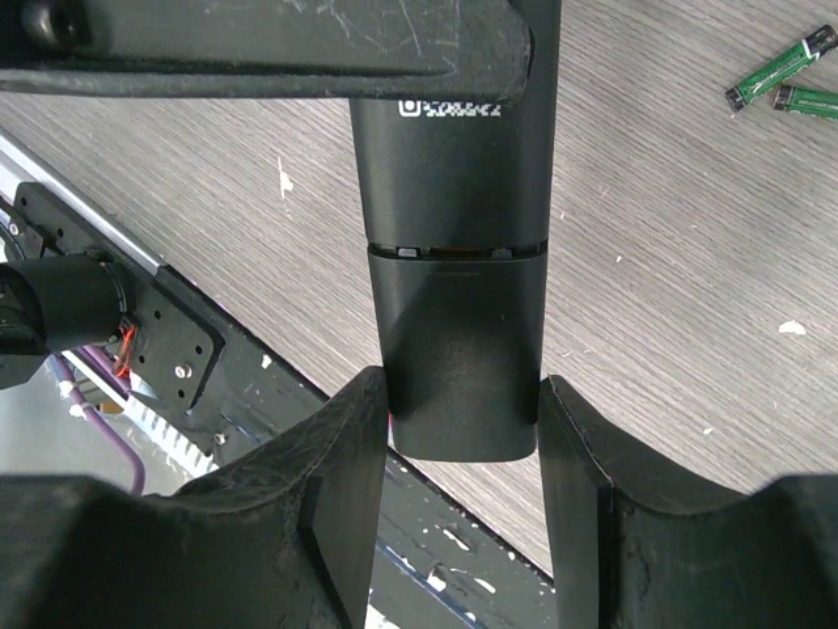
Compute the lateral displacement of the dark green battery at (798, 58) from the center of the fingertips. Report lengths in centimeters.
13.1 right

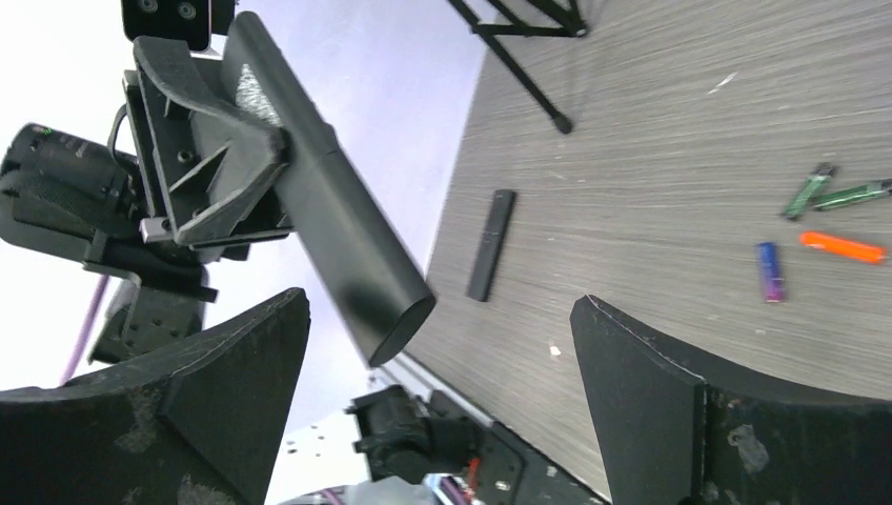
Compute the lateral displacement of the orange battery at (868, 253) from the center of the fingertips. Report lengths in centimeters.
25.9 right

